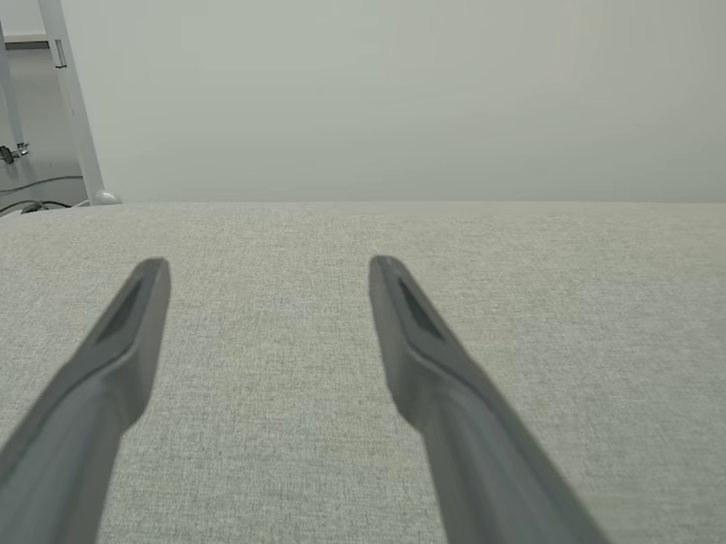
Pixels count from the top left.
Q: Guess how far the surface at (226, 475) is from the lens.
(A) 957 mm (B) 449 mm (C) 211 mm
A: C
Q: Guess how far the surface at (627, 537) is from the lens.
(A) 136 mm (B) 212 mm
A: B
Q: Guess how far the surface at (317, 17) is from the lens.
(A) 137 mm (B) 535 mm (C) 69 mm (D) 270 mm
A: B
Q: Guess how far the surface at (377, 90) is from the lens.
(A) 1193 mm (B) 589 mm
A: B
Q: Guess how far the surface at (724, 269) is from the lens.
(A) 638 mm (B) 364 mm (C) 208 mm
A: B
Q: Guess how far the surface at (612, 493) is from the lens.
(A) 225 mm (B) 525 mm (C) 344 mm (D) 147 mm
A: A
